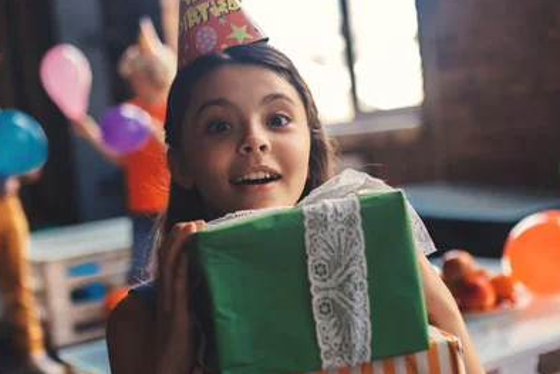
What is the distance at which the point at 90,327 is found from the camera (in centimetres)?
366

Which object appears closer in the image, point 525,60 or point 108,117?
point 108,117

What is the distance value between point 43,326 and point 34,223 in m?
3.57

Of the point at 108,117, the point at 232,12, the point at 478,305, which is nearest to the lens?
the point at 232,12

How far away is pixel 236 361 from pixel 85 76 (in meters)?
2.45

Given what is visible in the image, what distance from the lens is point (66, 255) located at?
318 centimetres

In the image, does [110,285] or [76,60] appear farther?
[110,285]

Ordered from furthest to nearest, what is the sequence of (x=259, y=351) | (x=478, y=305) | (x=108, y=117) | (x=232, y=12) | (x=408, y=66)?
(x=408, y=66)
(x=108, y=117)
(x=478, y=305)
(x=232, y=12)
(x=259, y=351)

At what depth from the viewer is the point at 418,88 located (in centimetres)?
425

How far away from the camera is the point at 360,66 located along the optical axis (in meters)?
4.61

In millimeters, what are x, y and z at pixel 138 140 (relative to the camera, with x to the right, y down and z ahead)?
(-525, -174, 2775)

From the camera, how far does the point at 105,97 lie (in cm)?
580

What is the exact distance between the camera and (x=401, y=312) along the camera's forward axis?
66cm

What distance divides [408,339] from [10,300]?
2629mm

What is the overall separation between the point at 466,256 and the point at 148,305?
93cm

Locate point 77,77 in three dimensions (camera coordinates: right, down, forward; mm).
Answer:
(-775, -418, 2857)

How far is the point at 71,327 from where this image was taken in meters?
3.38

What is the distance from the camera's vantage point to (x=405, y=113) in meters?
4.45

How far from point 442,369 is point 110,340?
0.37 m

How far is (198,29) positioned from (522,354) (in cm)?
82

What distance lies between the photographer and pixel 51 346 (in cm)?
337

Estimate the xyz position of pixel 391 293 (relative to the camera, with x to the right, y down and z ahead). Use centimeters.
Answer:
(10, 9, 65)
